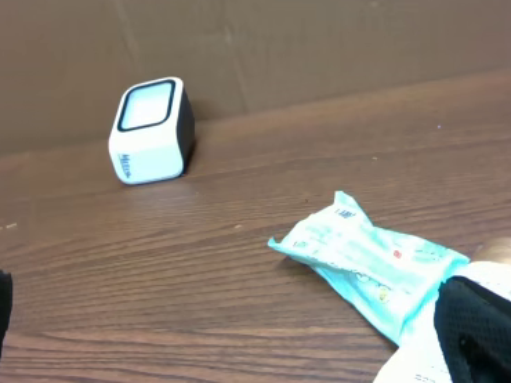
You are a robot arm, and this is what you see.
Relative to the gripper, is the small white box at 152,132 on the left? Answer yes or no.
yes
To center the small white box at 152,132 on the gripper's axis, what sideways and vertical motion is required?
left: 0.086 m, then down: 0.148 m
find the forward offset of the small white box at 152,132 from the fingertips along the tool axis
around 0.408 m
